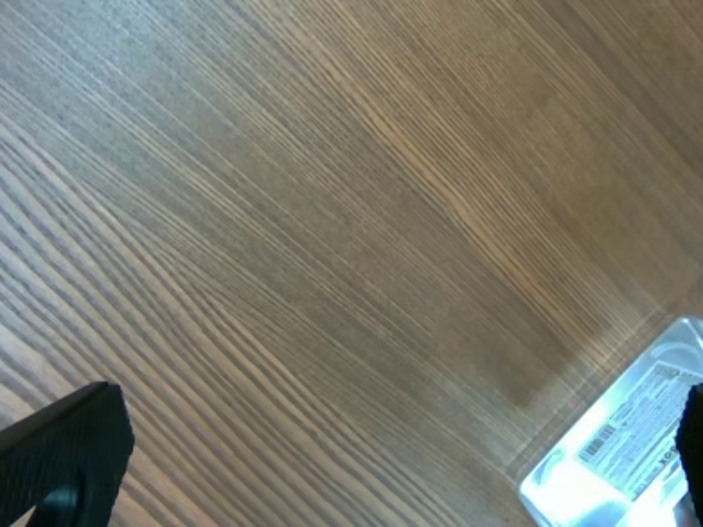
In the camera picture, the jaws need to travel toward the container located at 606,481 by going down.
Relative to the jaws, the side-to-side position of the container located at 606,481 is 4 in right.
Along the tool axis, the container located at 606,481 sits beyond the tool tip by 5 in.
